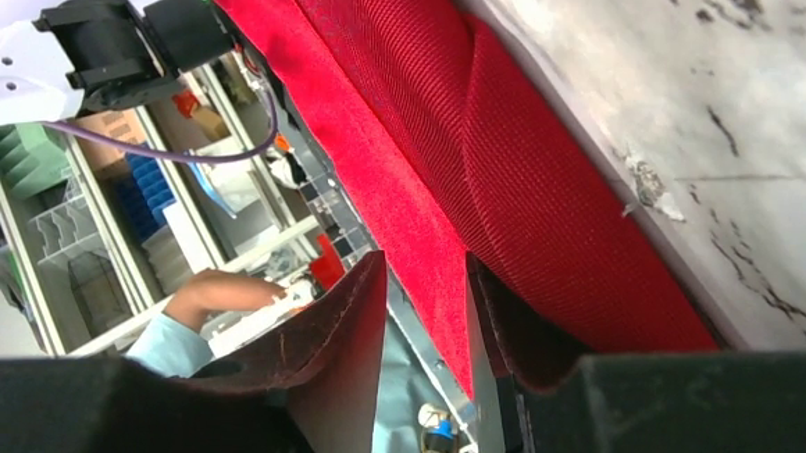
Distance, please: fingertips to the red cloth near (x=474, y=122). About 0.08m
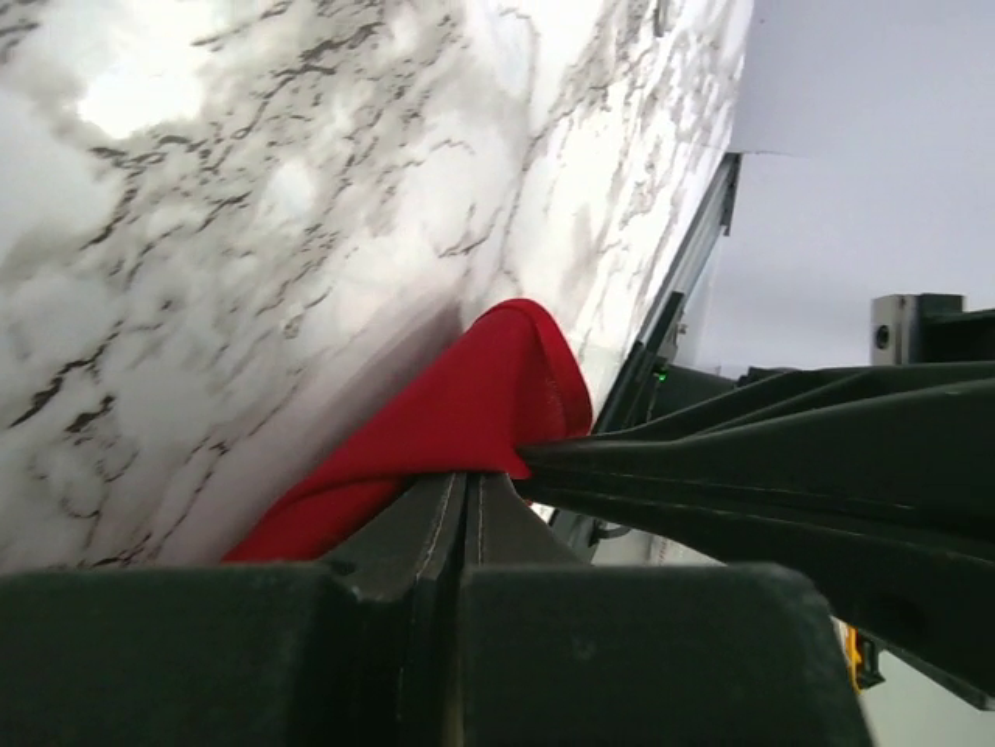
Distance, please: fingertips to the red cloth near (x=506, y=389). About 0.02m
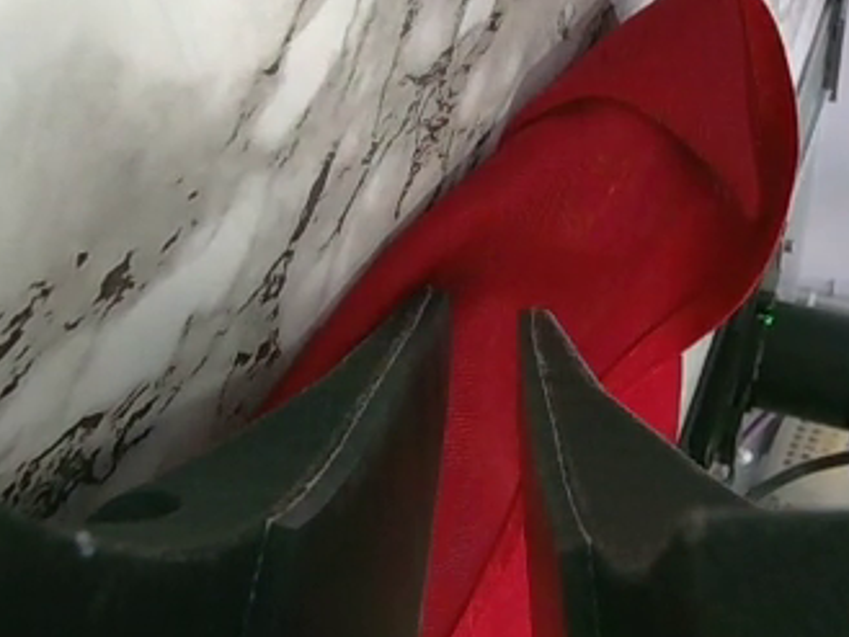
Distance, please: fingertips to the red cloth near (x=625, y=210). About 0.06m
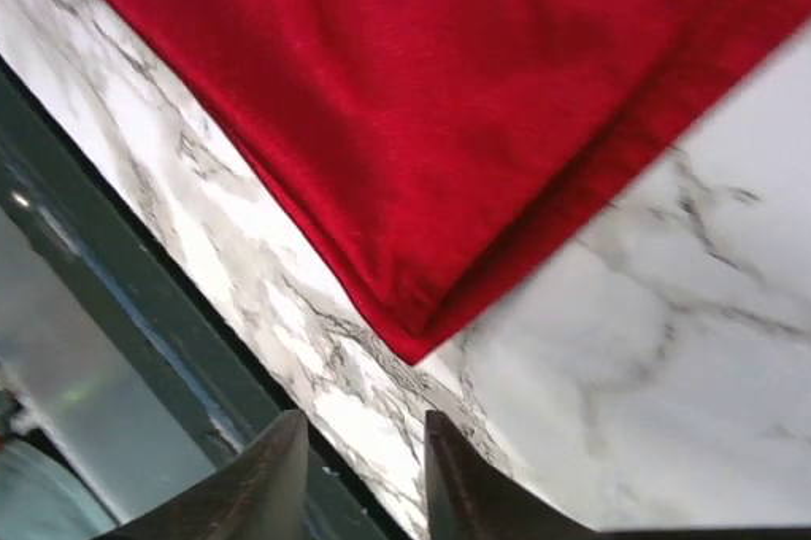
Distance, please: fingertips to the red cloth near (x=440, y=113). About 0.07m
